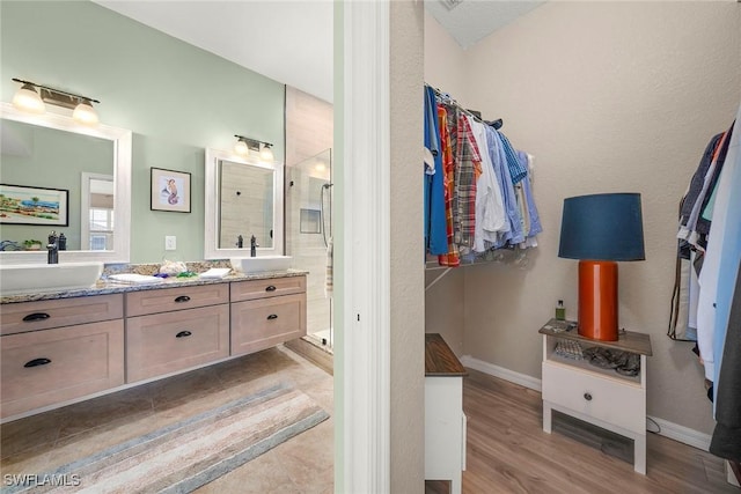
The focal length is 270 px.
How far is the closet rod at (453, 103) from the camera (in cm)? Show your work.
Opposite edges: (424, 94), (503, 125)
Real size ≈ 39.4 cm
Size in pixels = √((503 − 424)² + (125 − 94)²) = 85 px
Depth = focal length × real size / size in pixels = 270 × 39.4 / 85 = 125.2 cm
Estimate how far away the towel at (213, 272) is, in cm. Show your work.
Opposite edges: (199, 274), (228, 274)
Real size ≈ 22.7 cm
Size in pixels = 228 − 199 = 29 px
Depth = focal length × real size / size in pixels = 270 × 22.7 / 29 = 211.3 cm
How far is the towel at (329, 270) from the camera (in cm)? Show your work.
Opposite edges: (329, 238), (329, 297)
Real size ≈ 33.9 cm
Size in pixels = 297 − 238 = 59 px
Depth = focal length × real size / size in pixels = 270 × 33.9 / 59 = 155.1 cm
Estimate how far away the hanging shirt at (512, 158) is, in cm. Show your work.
Opposite edges: (499, 130), (514, 185)
Real size ≈ 32.3 cm
Size in pixels = √((514 − 499)² + (185 − 130)²) = 57 px
Depth = focal length × real size / size in pixels = 270 × 32.3 / 57 = 153.0 cm
